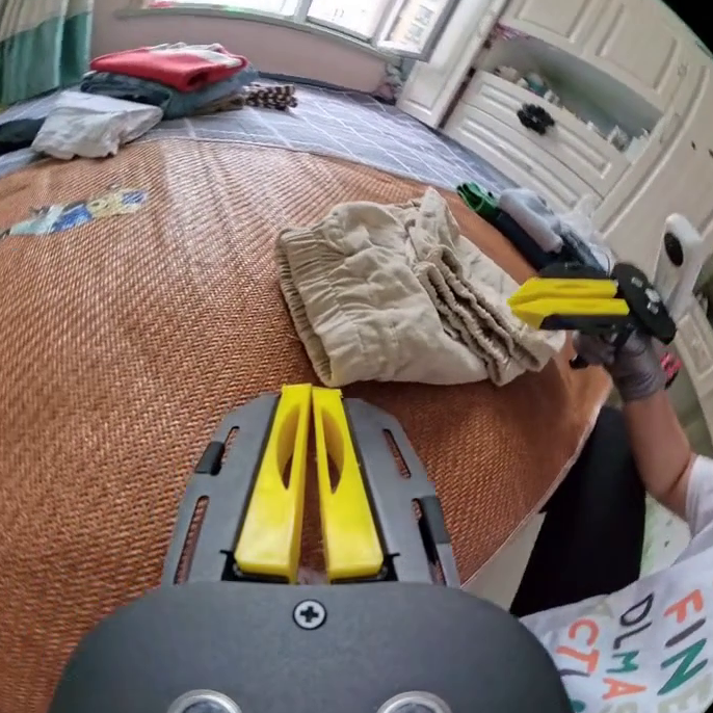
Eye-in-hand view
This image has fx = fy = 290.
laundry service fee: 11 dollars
Need depth of the woven mat at pixel column 94, row 329 from the camera. [mm] Don't use digits.
Answer:
one hundred fifty-seven millimetres
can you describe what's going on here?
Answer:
a gripper with yellow fingers is held over a bed covered with a brown woven mat, with a folded beige garment just ahead of it. a person on the right holds a similar gripper, and more clothes are piled around the bed. there's a window at the back and white cabinets along the right side.
In terms of distance from the camera, does point column 432, row 622 exceed point column 396, row 142? Yes or no?
Answer:
no
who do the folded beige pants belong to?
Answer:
i can't tell who owns them just from the photo.
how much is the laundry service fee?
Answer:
the laundry service fee is 11 dollars.
How far into the scene is point column 95, row 233, counting from the camera? [mm] Don't use digits.
Answer:
two hundred ten millimetres
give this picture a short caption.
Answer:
two yellow-fingered grippers at work around folded laundry on a bed.
Determine whether point column 325, row 368 is positioned at a distance of less than 500 millimetres from the camera. Yes or no?
Answer:
yes
